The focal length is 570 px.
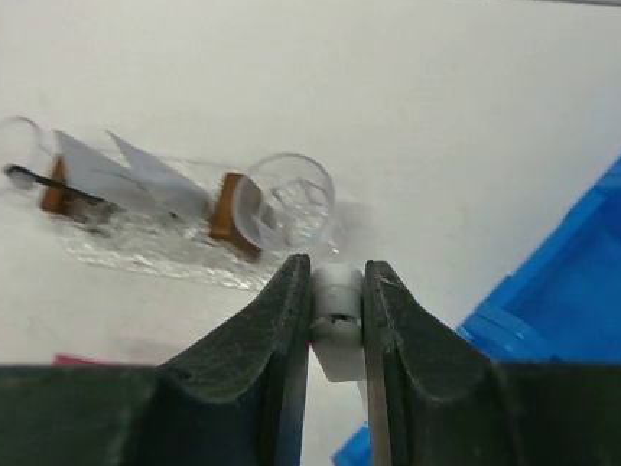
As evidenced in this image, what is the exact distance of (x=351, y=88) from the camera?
1.910ft

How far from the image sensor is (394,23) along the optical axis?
1.947ft

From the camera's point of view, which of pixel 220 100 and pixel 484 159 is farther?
pixel 220 100

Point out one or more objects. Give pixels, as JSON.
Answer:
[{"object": "clear cup", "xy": [286, 202]}, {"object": "clear bumpy tray", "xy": [149, 257]}]

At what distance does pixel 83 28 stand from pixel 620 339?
676 millimetres

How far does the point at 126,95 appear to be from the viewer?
65.0 cm

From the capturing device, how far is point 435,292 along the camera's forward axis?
1.638 feet

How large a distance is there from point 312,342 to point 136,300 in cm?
46.5

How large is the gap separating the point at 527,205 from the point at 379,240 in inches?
5.45

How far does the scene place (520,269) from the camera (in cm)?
43.4

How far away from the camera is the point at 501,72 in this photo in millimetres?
546

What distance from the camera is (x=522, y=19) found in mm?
559

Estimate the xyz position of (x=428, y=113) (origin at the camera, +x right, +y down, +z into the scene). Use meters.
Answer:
(0.117, -0.119, 0.553)

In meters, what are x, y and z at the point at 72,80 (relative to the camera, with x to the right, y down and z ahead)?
(-0.279, -0.181, 0.676)

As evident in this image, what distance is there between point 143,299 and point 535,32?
47.2 cm

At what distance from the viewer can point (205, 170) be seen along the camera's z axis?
0.593 m

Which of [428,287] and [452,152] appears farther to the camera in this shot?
[452,152]

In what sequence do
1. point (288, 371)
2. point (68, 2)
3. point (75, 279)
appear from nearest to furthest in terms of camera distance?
point (288, 371) → point (75, 279) → point (68, 2)
